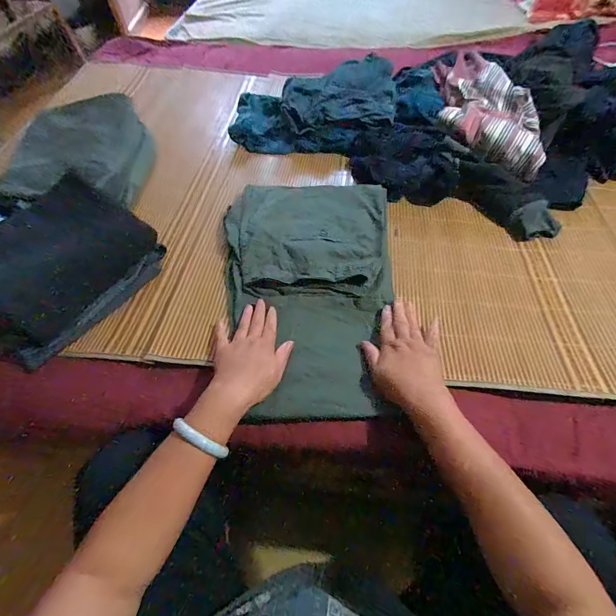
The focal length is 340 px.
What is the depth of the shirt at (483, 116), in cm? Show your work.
Endpoints: (433, 65), (545, 158)
True size ≈ 32.8 cm
Size in pixels = √((545 - 433)² + (158 - 65)²) = 146 px
Distance from the camera = focal length × true size / size in pixels = 340 × 32.8 / 146 = 76.4 cm
